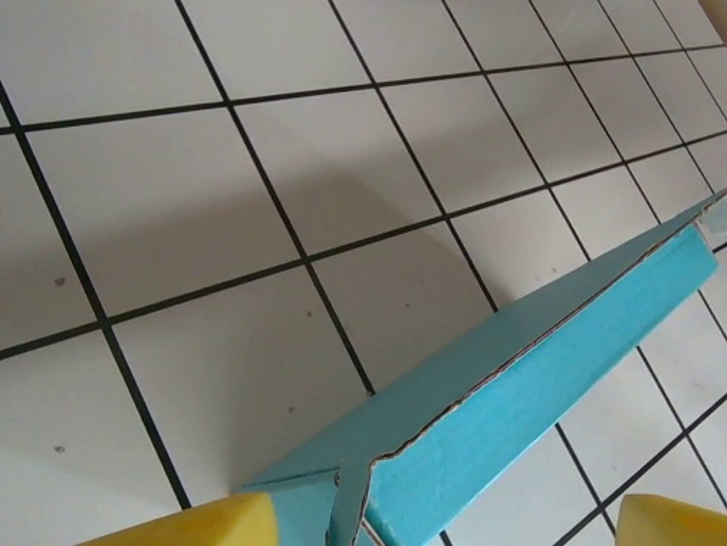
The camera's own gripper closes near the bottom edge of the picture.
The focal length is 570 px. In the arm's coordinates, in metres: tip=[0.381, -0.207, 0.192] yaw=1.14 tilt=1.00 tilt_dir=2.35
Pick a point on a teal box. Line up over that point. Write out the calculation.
Teal box: pixel (397, 507)
Where the gripper would land: (363, 534)
Gap right in the image ≈ 0.016 m
Gap up in the image ≈ 0.008 m
Image right, in the arm's axes = (cos(yaw), sin(yaw)) = (cos(1.14), sin(1.14)) = (0.418, 0.909)
Image up, in the arm's axes = (-sin(yaw), cos(yaw)) = (-0.909, 0.418)
Move = gap right × image right + gap up × image up = 0.016 × (0.418, 0.909) + 0.008 × (-0.909, 0.418) = (-0.001, 0.018) m
New position = tip + move = (0.381, -0.207) + (-0.001, 0.018) = (0.380, -0.189) m
Length of the move = √((-0.001)² + 0.018²) = 0.018 m
Already lined up (within 0.02 m)? 0.018 < 0.02, so yes
